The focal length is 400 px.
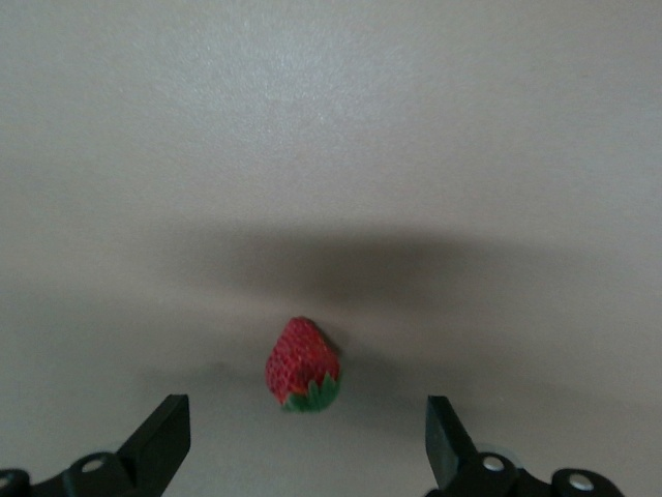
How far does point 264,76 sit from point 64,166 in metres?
0.093

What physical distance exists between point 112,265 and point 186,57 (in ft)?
0.309

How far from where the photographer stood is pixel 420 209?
0.556 feet

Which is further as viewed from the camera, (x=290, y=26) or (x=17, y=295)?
(x=17, y=295)

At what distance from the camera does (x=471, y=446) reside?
115 mm

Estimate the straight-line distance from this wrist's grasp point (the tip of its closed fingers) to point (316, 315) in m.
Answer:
0.038

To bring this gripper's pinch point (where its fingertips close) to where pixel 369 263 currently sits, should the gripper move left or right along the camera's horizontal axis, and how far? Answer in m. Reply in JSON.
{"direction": "right", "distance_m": 0.026}

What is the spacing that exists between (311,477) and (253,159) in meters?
0.154

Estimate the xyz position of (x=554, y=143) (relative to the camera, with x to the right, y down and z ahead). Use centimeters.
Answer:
(9.0, -4.5, 16.3)

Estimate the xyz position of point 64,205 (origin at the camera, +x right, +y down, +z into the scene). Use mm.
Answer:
(-117, -21, 172)

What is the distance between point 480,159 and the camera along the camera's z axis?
0.165 metres

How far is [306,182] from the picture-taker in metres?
0.168

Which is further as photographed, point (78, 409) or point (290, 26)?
point (78, 409)

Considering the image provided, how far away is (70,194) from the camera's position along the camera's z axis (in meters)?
0.171

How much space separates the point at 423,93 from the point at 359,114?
27 millimetres

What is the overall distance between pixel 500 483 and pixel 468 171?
114 millimetres

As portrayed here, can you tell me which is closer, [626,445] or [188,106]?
[188,106]

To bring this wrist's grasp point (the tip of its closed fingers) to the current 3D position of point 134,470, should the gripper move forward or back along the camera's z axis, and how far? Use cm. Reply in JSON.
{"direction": "back", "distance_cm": 5.3}

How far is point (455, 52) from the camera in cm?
15.7

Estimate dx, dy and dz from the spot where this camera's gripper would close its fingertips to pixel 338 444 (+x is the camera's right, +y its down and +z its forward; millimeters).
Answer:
(13, 30, 28)

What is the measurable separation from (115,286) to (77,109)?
76mm

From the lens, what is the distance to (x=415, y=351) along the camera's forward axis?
18.2 centimetres

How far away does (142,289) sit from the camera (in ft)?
0.587

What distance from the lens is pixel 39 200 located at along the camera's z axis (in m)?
0.172

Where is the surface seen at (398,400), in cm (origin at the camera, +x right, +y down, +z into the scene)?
(3.0, 6.9, 18.7)
